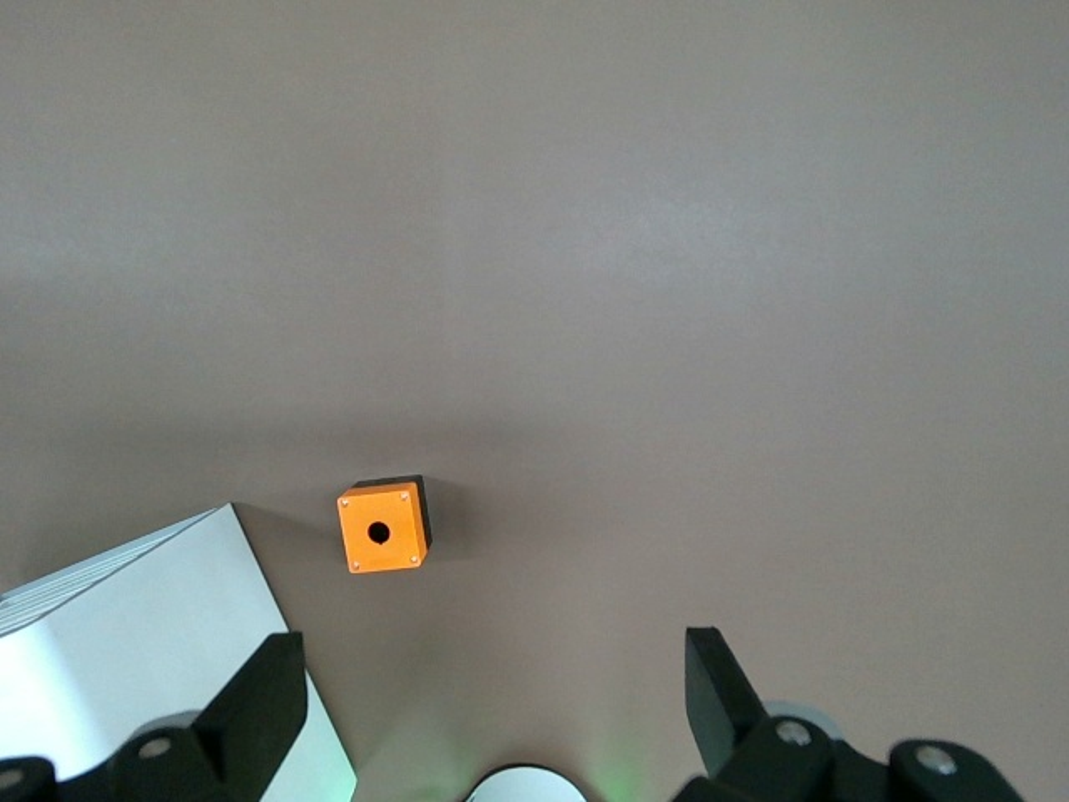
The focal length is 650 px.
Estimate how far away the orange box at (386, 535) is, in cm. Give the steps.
Actual size ≈ 8.7 cm
Endpoints: (379, 480), (391, 568)
Size in pixels = √((391 - 379)² + (568 - 480)²) = 89 px
Distance from the camera = focal length · actual size / size in pixels = 650 · 8.7 / 89 = 63.5 cm
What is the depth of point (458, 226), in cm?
64.4
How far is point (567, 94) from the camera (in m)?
0.620
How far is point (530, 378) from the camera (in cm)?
66.5
